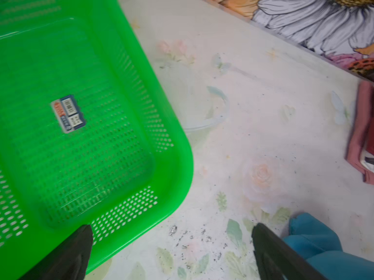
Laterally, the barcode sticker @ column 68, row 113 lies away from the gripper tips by 17.1 centimeters left.
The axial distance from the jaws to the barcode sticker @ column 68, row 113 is 20.5 centimeters.
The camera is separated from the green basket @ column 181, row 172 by 21.5 centimeters.
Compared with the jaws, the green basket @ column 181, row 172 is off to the right.
